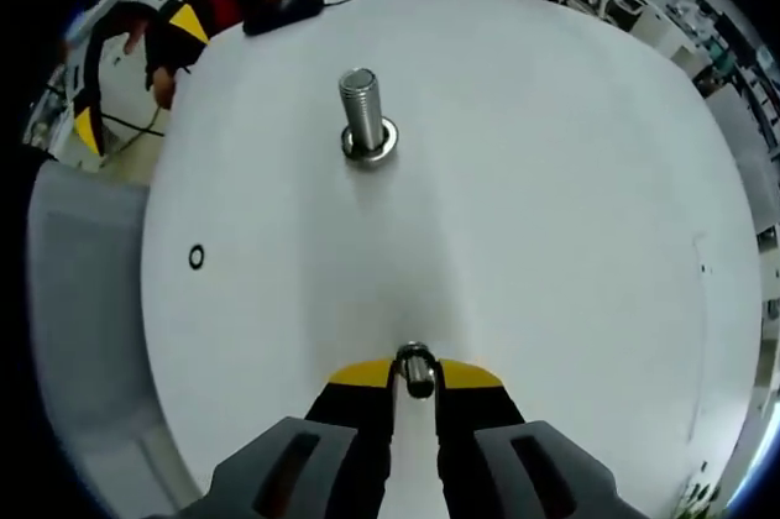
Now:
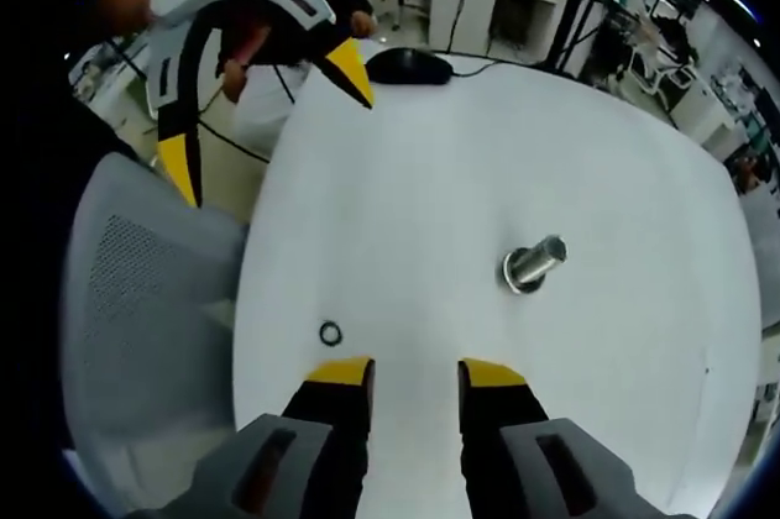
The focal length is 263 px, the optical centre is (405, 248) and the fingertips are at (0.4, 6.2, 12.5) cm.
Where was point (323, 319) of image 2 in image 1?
[193, 245]
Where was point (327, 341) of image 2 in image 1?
[194, 264]
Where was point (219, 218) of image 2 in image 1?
[127, 189]
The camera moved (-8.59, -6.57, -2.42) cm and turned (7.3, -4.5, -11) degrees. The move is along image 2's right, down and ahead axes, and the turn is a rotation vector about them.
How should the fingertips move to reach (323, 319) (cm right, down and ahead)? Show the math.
Match in image 1: (193, 245)
Lens distortion: too large to triangulate
Depth by eye ≈ 18.9 cm
Right of the camera ≈ -6.3 cm
Down from the camera ≈ 5.4 cm
From the fingertips = (right, down, depth) - fingertips = (-6.3, 5.4, 18.9) - (0.4, 6.2, 12.5) = (-6.7, -0.8, 6.4) cm
Would the fingertips close on that exact spot? no
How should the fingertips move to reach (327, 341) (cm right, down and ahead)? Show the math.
Match in image 1: (194, 264)
Lens distortion: too large to triangulate
Depth by eye ≈ 18.3 cm
Right of the camera ≈ -5.9 cm
Down from the camera ≈ 7.0 cm
From the fingertips = (right, down, depth) - fingertips = (-5.9, 7.0, 18.3) - (0.4, 6.2, 12.5) = (-6.3, 0.8, 5.8) cm
Would the fingertips close on that exact spot? no
